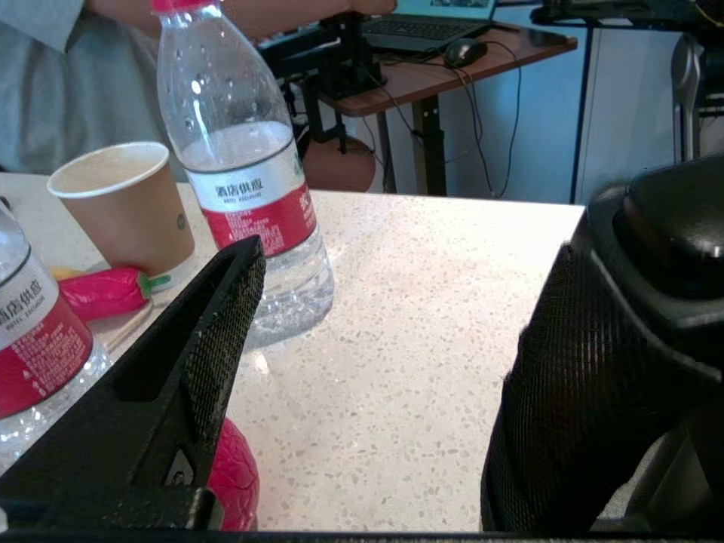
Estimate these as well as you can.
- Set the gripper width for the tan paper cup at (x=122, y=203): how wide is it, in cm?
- Looks like 7.2 cm.
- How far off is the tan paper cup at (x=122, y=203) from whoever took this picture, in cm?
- Roughly 32.1 cm from the viewpoint.
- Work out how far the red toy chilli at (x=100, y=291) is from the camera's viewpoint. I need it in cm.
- The depth is 33.3 cm.
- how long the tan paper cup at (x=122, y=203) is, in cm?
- Estimated 11.0 cm.
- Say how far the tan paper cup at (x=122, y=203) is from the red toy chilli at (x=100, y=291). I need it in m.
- It's about 0.064 m.
